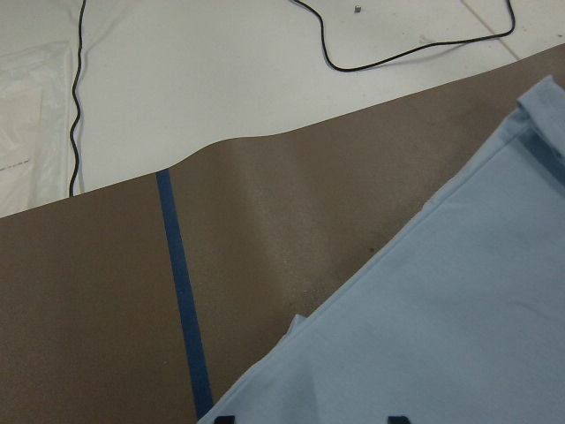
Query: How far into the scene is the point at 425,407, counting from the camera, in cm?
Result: ~21.1cm
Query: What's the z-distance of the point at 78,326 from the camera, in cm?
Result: ~25.4cm
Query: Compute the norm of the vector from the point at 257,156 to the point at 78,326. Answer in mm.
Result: ~165mm
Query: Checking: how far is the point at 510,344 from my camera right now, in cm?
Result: ~22.4cm
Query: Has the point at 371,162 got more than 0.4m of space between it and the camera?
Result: no
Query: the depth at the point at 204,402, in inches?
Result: ~8.8in
